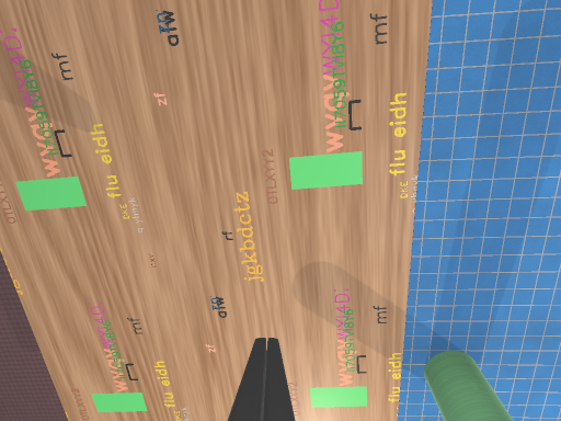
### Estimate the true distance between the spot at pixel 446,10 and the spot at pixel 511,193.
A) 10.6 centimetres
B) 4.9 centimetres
A

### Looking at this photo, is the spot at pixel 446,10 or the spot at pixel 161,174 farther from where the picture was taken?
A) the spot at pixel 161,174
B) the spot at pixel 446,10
A

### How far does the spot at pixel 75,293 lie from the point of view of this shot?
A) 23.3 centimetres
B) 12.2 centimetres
A

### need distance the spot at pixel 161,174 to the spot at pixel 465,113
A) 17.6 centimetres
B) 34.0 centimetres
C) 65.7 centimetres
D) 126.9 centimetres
A

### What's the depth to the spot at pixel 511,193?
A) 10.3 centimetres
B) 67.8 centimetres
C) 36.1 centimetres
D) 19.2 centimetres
D

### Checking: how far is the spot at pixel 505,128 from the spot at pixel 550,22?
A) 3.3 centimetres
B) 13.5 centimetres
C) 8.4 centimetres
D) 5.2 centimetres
D

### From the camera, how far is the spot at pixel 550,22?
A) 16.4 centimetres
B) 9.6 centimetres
A

